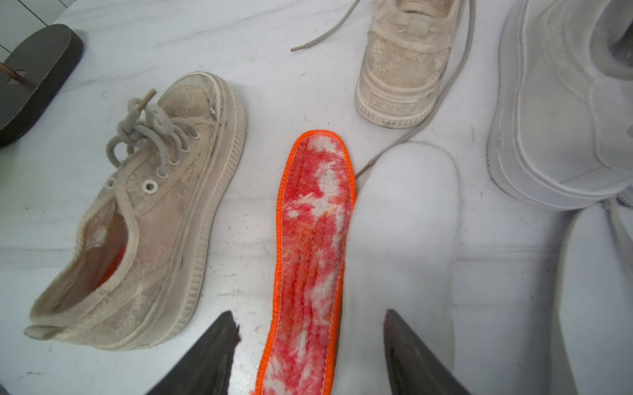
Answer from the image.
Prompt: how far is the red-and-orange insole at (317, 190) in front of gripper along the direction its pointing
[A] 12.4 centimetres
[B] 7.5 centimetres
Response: [A]

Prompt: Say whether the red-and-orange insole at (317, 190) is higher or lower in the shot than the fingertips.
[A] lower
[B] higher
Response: [B]

